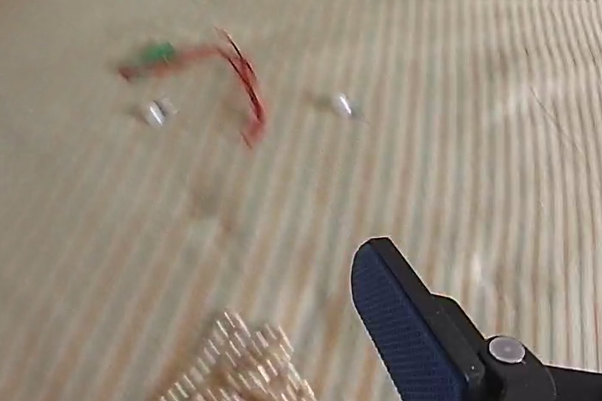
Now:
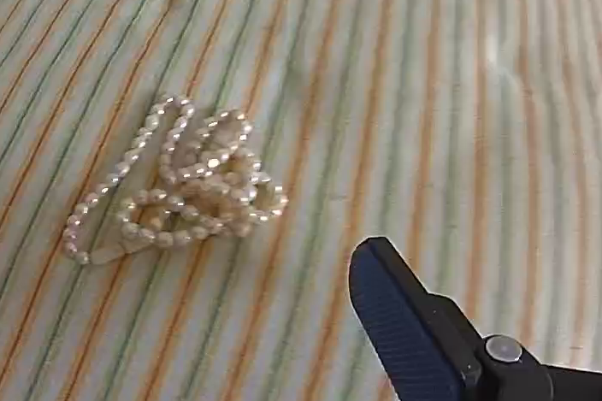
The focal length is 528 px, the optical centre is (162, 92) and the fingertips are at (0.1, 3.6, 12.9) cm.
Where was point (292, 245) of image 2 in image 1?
out of view
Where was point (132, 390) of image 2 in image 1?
out of view
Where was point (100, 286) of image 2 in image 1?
out of view
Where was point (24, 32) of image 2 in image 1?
[105, 242]
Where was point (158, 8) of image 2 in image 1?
[217, 233]
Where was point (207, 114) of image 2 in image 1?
[256, 329]
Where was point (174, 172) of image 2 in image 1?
[232, 375]
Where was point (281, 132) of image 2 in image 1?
[312, 344]
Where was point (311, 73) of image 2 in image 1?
[336, 294]
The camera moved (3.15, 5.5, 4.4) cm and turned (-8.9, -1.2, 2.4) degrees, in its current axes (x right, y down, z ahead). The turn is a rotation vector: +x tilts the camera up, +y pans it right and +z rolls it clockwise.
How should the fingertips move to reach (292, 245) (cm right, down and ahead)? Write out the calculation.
Same point in image 1: out of view, so can't triangulate
Depth by eye ≈ 13.4 cm
Right of the camera ≈ 3.5 cm
Down from the camera ≈ 4.1 cm
From the fingertips = (right, down, depth) − fingertips = (3.5, 4.1, 13.4) − (0.1, 3.6, 12.9) = (3.4, 0.5, 0.5) cm
Would the fingertips close on that exact spot? maybe
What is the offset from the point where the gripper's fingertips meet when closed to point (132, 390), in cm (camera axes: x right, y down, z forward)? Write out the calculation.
Same point in image 1: out of view, so can't triangulate
Depth by eye ≈ 11.8 cm
Right of the camera ≈ -0.8 cm
Down from the camera ≈ 7.5 cm
From the fingertips = (right, down, depth) − fingertips = (-0.8, 7.5, 11.8) − (0.1, 3.6, 12.9) = (-0.9, 3.9, -1.1) cm
Would the fingertips close on that exact spot? no
